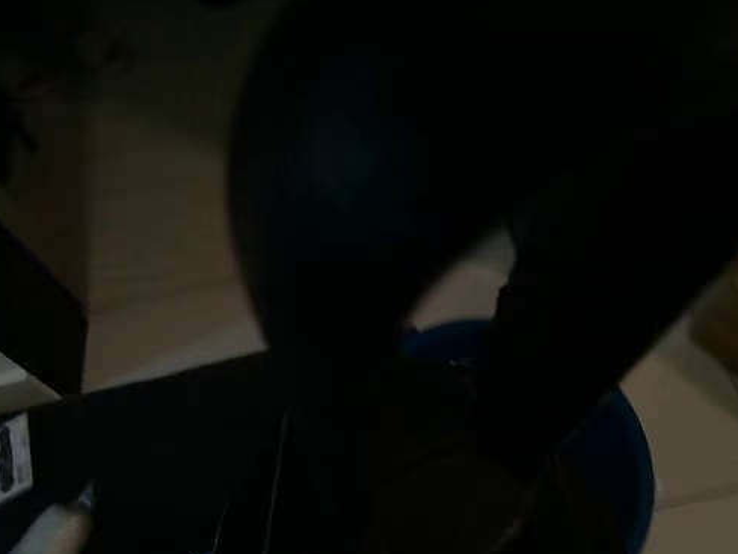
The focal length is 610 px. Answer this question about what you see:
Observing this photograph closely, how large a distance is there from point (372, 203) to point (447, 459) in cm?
3.3

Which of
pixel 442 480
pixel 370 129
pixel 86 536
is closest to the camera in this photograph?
pixel 370 129

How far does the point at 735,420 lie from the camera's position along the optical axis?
2.589ft

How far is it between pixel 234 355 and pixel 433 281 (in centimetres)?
87.1

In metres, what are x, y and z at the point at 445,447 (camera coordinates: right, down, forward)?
(0.008, 0.019, 0.068)

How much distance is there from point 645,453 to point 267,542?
1.836 feet

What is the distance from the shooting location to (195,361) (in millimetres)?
904

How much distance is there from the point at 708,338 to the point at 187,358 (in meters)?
0.724

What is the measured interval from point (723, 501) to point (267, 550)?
84.5 centimetres

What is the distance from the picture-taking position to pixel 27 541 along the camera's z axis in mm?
745

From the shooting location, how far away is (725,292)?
0.737 m

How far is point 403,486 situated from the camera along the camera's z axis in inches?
2.61

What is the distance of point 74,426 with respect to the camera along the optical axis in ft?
2.880

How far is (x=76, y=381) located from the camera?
0.910 m

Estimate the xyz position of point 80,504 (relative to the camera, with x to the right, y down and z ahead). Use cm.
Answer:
(-38.2, 30.2, 78.4)

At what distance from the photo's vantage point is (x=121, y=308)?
979mm

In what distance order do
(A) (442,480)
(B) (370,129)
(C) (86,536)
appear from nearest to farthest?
(B) (370,129)
(A) (442,480)
(C) (86,536)

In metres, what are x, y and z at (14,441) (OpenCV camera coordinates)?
(-0.520, 0.241, 0.863)

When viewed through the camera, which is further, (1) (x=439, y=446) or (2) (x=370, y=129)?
(1) (x=439, y=446)

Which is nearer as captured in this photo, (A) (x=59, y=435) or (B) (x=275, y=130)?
(B) (x=275, y=130)

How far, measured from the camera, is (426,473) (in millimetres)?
67

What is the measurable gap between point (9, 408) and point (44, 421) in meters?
0.062

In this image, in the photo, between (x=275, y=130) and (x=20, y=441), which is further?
(x=20, y=441)
